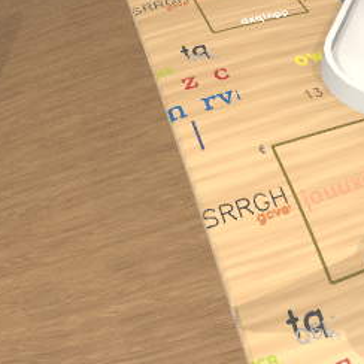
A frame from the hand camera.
what depth is the spot at pixel (54,69) at 138.9 centimeters
Next, the distance between the spot at pixel (357,170) and the spot at pixel (107,345). 84.4 centimeters
What's farther from the viewpoint: the spot at pixel (142,3) or the spot at pixel (357,170)? the spot at pixel (142,3)
Give the 3D distance separating the spot at pixel (54,69) and the spot at pixel (306,66). 131.3 centimeters
Estimate depth: the spot at pixel (172,291). 94.5 centimeters
Q: distance between the spot at pixel (299,97) and the spot at pixel (142,3)? 15.6 centimeters
The spot at pixel (306,66) — depth? 25.0 centimeters
